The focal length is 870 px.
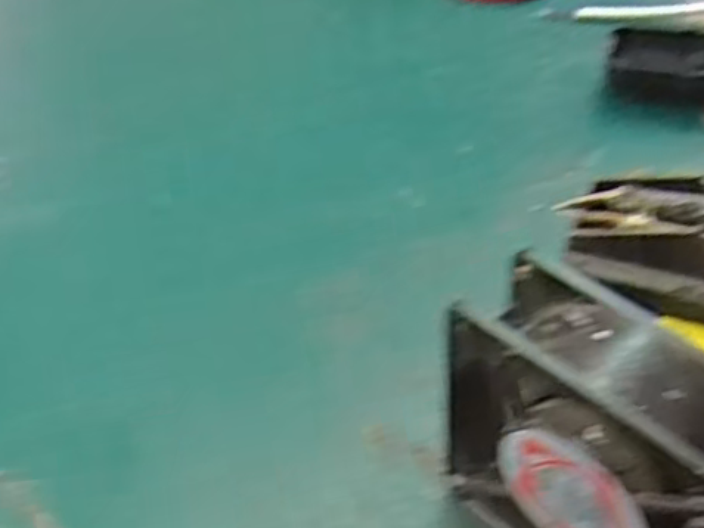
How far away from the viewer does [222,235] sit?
0.497m

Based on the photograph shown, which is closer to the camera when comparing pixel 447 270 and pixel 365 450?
pixel 365 450

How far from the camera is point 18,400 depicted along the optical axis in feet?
1.388

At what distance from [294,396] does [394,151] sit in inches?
7.72

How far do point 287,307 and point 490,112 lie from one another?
0.211 m

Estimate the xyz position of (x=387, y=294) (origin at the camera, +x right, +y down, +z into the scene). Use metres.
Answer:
(0.019, 0.016, 0.459)

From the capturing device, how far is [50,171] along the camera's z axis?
0.565 m

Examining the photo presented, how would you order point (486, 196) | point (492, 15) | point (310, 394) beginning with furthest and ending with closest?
point (492, 15)
point (486, 196)
point (310, 394)

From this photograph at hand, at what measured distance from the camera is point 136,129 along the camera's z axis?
23.40 inches

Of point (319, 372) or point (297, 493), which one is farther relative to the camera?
point (319, 372)

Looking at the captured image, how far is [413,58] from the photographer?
62.3cm

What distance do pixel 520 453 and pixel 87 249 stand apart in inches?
11.62

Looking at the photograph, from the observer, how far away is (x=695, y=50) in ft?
1.879

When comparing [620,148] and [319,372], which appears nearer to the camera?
[319,372]

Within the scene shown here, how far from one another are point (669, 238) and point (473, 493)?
16.2 centimetres

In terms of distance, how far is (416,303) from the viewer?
1.489 ft

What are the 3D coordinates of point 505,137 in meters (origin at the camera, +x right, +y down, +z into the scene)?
(0.097, -0.079, 0.553)

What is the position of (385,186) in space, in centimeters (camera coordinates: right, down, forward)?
(2.0, -4.6, 52.1)

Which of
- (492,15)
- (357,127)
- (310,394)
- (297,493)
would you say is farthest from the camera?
(492,15)

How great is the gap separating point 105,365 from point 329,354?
11.2cm

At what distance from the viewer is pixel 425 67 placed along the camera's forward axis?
2.017ft

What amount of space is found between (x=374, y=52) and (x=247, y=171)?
15.8cm

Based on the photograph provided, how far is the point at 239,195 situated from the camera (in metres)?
0.525
